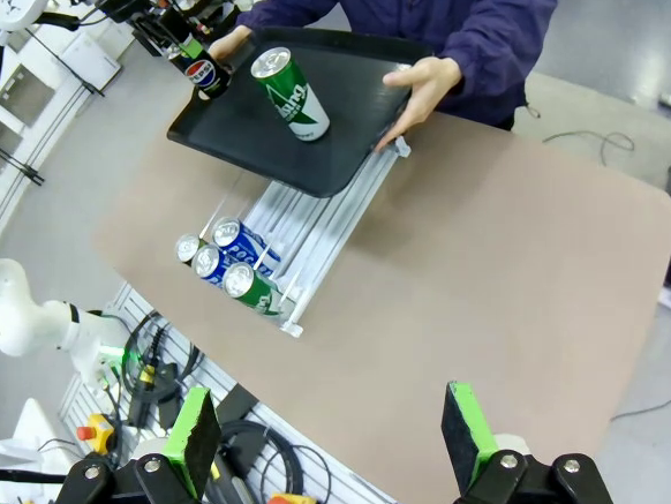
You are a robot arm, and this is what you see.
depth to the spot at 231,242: 60.4 cm.
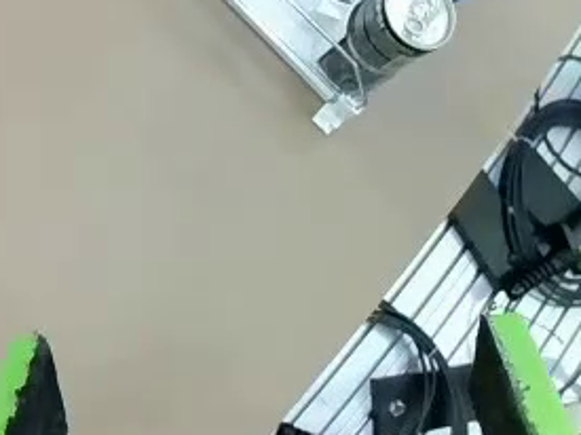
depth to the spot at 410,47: 47.3 cm.
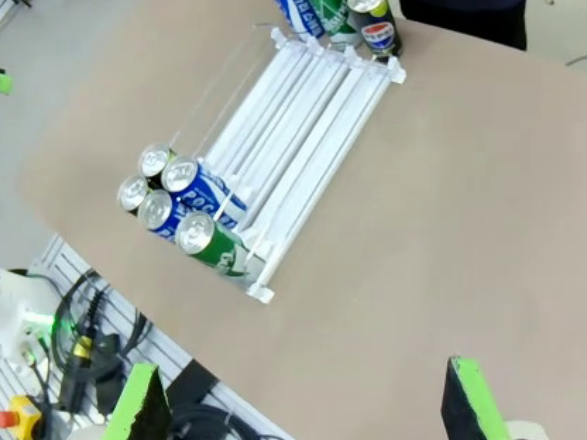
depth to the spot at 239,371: 64.8 cm.
